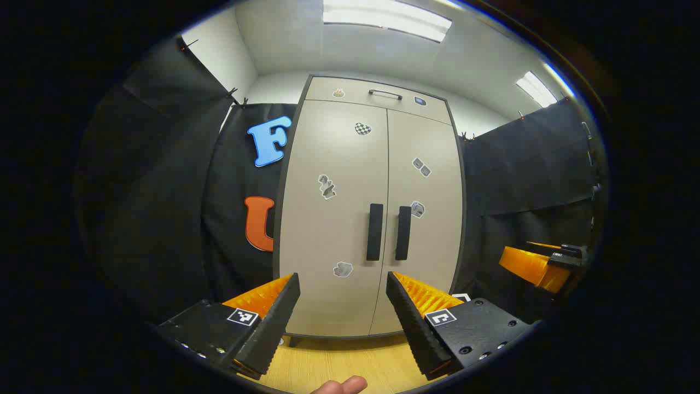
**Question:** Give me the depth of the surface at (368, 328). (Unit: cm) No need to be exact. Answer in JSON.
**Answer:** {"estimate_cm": 36}

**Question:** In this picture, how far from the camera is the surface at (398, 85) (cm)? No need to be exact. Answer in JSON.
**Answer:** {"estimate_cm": 48}

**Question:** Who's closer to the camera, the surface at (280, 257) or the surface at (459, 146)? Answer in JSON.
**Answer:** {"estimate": "surface at (280, 257)"}

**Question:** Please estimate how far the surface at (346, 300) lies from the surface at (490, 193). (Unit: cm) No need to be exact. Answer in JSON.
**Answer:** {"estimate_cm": 105}

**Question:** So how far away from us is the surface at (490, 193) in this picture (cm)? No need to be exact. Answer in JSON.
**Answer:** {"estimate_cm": 82}

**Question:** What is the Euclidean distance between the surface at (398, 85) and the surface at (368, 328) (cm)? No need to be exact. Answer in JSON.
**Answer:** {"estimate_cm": 88}

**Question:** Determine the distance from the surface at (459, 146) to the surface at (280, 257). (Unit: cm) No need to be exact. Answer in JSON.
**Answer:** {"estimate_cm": 61}

